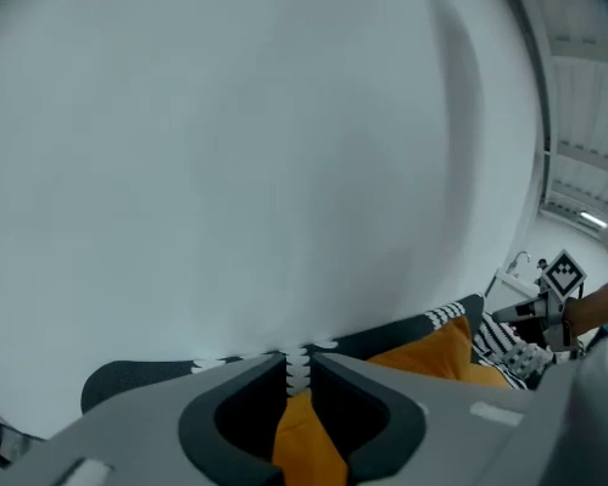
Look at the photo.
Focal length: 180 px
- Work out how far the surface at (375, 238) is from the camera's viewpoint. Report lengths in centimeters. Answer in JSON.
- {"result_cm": 30.6}
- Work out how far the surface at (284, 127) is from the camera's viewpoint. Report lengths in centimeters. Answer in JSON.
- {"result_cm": 19.7}
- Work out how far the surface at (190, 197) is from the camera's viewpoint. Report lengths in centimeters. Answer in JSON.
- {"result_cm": 18.1}
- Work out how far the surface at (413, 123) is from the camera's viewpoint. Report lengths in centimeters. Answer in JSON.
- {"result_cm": 26.6}
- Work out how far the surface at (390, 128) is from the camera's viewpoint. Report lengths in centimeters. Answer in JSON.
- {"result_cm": 25.1}
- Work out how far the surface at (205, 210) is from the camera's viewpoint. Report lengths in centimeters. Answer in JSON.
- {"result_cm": 19.0}
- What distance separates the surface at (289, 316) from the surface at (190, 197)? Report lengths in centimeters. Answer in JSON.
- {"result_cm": 21.5}
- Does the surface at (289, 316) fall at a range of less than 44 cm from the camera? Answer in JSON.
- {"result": true}
